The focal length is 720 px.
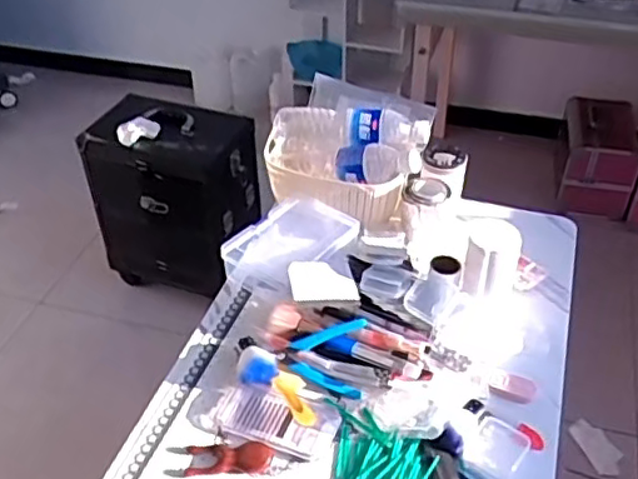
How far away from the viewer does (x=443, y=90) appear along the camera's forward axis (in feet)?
8.573

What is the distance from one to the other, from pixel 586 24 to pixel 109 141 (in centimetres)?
117.9

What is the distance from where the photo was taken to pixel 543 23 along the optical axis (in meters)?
1.760

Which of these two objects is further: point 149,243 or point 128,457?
point 149,243

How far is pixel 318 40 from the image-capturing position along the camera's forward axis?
2.653 metres

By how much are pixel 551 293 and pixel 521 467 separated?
0.280 m

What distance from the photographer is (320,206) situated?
1.040 meters

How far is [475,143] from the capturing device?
262.3 centimetres

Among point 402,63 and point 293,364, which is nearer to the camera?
point 293,364

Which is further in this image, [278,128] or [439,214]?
[278,128]

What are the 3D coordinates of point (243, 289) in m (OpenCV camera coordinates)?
(-0.100, 0.066, 0.948)

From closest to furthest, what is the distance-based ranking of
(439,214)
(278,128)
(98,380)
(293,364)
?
1. (293,364)
2. (439,214)
3. (278,128)
4. (98,380)

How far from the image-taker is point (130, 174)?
1707 millimetres

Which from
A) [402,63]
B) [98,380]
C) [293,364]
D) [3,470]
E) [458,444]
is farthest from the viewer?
[402,63]

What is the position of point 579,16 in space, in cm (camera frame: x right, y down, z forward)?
(63.3, -54.0, 174.5)

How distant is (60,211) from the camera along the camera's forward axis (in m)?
2.454

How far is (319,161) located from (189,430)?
449 millimetres

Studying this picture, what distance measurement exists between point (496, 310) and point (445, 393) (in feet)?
0.424

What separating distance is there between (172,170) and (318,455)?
3.534ft

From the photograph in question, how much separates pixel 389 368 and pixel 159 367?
1.143m

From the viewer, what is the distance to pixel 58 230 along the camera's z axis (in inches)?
94.37

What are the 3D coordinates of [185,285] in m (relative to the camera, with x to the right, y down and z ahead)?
(-0.361, 0.126, 1.951)

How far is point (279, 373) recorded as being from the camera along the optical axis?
826mm
